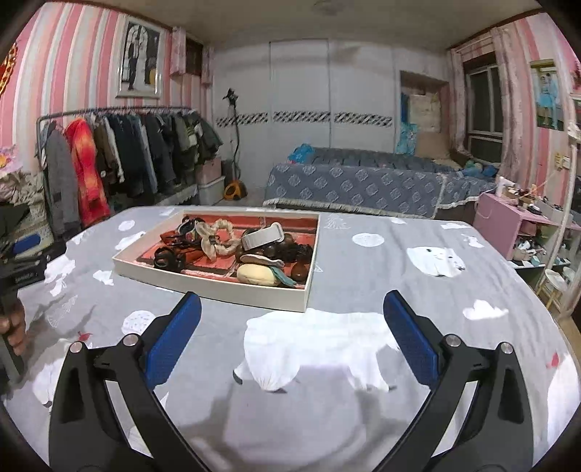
Is the spot at pixel (234, 155) more distant from the camera than 200 cm? Yes
Is the spot at pixel (253, 101) more distant from the camera than 600 cm? No
Is the spot at pixel (206, 65) more distant from the camera than 100 cm? Yes
